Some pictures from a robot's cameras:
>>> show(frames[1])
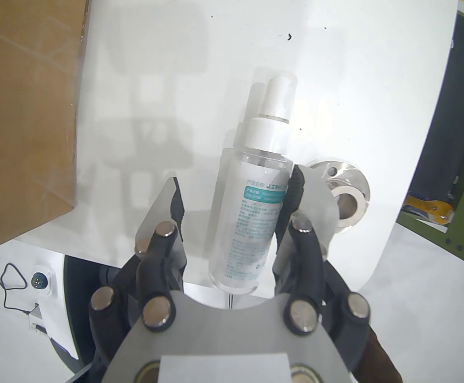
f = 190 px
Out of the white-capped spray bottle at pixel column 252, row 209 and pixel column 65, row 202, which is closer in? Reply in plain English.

The white-capped spray bottle at pixel column 252, row 209 is closer to the camera.

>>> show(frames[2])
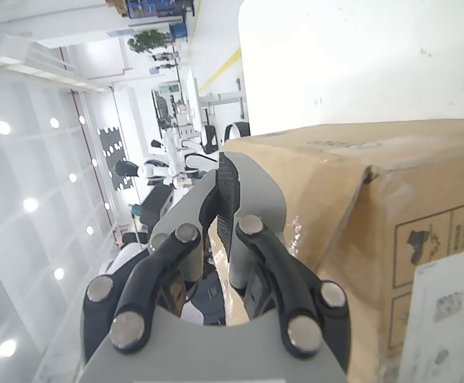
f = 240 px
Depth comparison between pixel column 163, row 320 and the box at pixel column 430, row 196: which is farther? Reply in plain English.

I think the box at pixel column 430, row 196.

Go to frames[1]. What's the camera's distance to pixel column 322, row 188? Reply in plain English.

Depth: 9.7 centimeters.

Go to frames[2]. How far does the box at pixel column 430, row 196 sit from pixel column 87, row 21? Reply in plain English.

It comes to 582.8 centimeters.

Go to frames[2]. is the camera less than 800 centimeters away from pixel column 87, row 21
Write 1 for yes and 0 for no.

1

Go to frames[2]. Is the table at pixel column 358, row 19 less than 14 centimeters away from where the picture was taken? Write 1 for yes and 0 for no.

0

